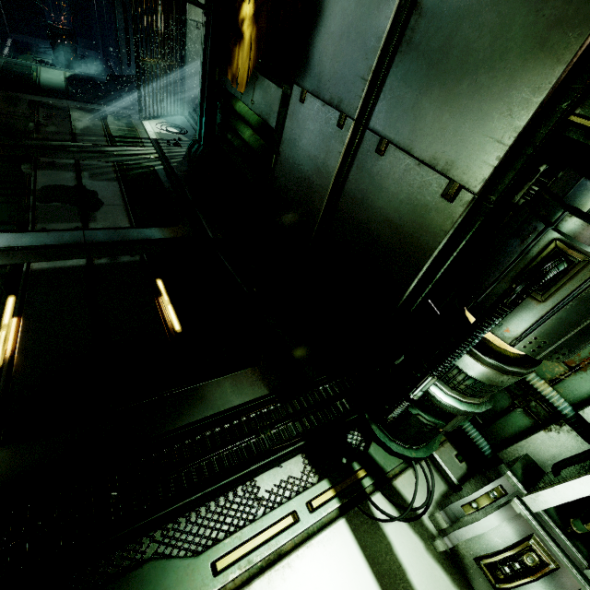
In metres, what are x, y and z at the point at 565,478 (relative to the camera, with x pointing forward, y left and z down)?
(1.93, -1.77, 1.20)

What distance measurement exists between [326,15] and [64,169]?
5.64 meters

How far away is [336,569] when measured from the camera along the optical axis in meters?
2.10

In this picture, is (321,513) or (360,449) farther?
(360,449)

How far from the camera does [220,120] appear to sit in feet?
24.1

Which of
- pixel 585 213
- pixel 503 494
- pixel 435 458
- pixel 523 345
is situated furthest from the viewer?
pixel 435 458

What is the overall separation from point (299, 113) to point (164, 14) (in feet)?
25.4

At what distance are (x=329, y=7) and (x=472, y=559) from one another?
18.7 ft

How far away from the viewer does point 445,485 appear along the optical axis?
2742mm

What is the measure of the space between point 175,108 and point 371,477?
1190 centimetres

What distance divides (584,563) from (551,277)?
1951mm

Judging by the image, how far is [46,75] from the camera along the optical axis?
9.59 metres

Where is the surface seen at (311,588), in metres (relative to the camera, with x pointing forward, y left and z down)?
(1.99, -0.11, 1.98)

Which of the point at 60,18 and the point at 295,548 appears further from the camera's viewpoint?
the point at 60,18

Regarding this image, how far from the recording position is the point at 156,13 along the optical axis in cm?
1013

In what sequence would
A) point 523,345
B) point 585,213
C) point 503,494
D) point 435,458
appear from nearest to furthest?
point 585,213 → point 523,345 → point 503,494 → point 435,458

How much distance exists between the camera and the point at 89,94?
938 centimetres

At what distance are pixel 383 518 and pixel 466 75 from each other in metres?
3.72

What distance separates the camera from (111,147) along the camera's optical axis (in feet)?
23.6

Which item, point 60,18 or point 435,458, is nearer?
point 435,458

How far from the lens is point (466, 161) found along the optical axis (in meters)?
2.55

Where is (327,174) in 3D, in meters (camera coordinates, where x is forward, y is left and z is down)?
(4.09, -0.45, -1.67)

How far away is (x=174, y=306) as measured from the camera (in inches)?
149
